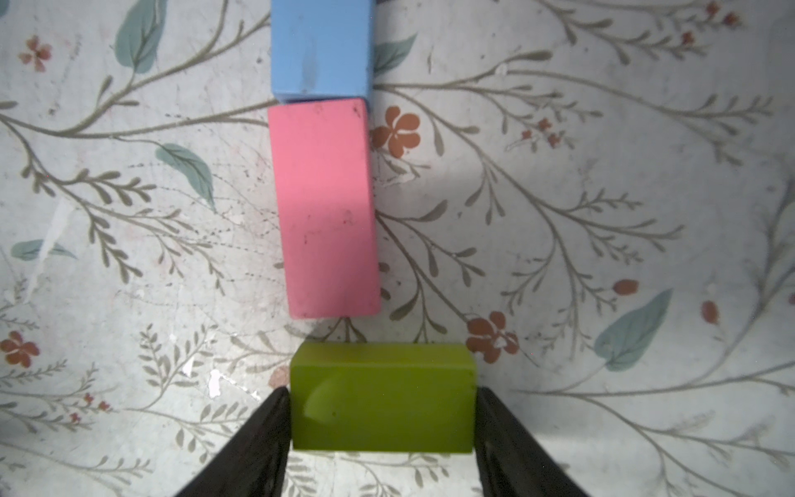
offset from gripper axis to the pink block seen at column 327, row 206 (cm) = 1.8 left, then 6.0 up
the blue block seen at column 320, row 47 lateral position vs fingertips (cm) = 1.9 left
the lime green block seen at column 383, row 396 lateral position vs fingertips (cm) = 0.1 left
Up/down (gripper camera) from the tool axis to the blue block seen at column 320, row 47 = up
fingertip plane to the pink block seen at column 327, row 206 (cm) = 1.6
